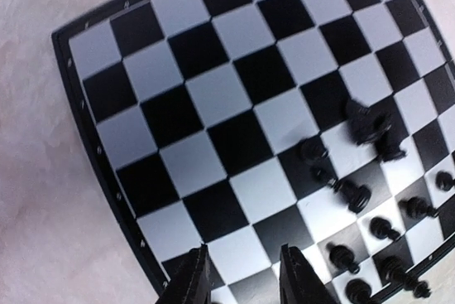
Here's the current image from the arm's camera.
sideways and vertical correction to aim the gripper at the board at x=198, y=77?
[A] left by 2.7 cm, up by 2.9 cm
[B] left by 2.7 cm, down by 2.9 cm
[C] right by 2.7 cm, down by 2.9 cm
[D] right by 2.7 cm, up by 2.9 cm
Answer: A
The board at x=198, y=77: how far in front of the fingers, along the direction the hand points?
[A] 23.4 cm
[B] 10.8 cm
Answer: B
